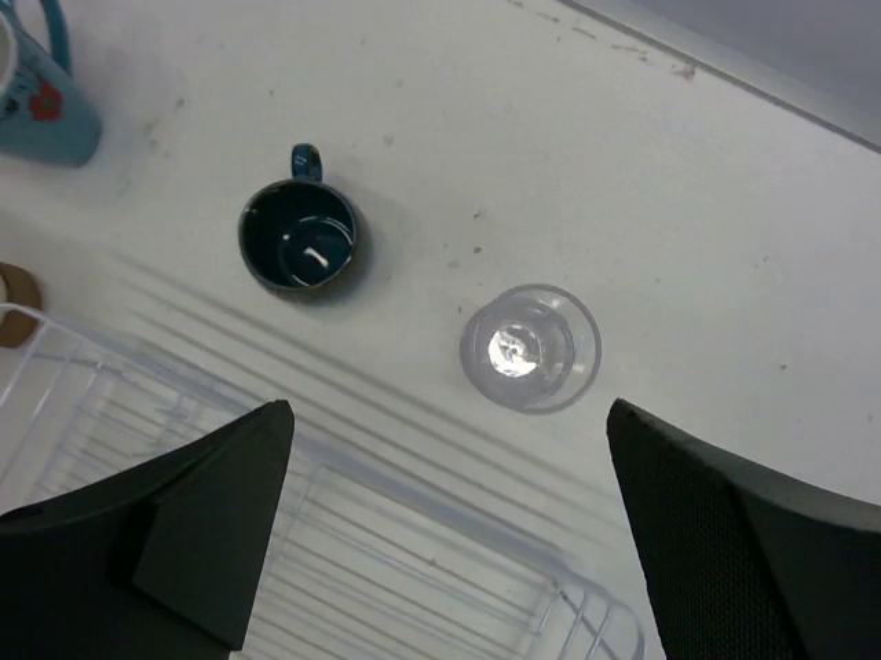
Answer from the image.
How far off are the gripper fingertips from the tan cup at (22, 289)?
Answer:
381 mm
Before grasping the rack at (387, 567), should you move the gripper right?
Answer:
no
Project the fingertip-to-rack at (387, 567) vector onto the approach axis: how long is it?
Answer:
41 mm
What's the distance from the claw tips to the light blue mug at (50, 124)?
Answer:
357 mm
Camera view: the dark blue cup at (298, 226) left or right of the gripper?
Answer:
left
